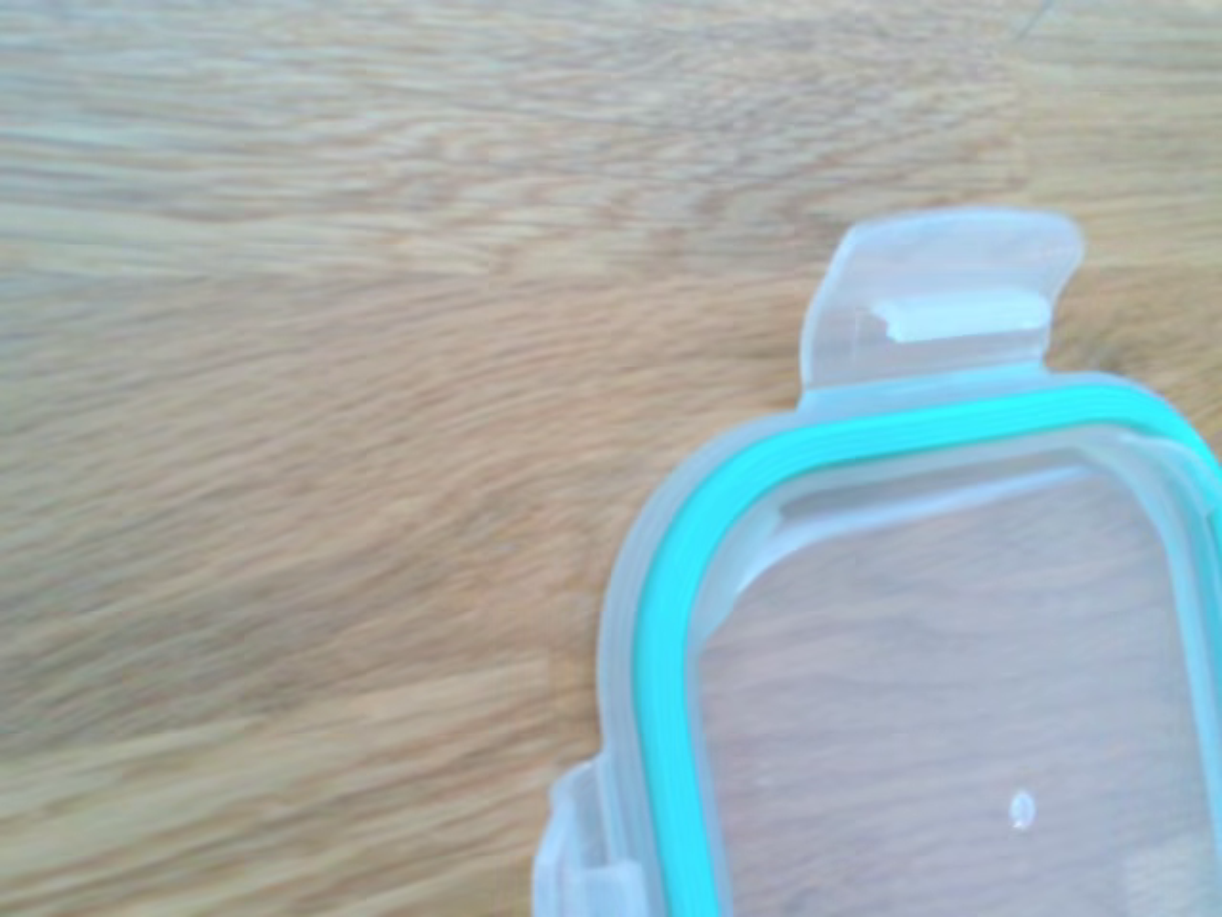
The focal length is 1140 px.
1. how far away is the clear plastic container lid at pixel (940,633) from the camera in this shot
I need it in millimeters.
179 mm
